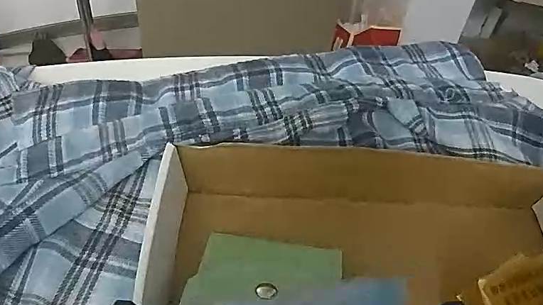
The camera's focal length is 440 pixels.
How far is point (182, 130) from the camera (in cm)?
25.5
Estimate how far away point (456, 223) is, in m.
0.252
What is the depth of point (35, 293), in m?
0.190
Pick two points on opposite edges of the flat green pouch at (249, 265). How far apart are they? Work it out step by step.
Actual span ≈ 7.5 cm
Opposite edges: (195, 273), (341, 253)
Span in pixels = √((341 − 195)² + (273 − 253)²) = 147 px
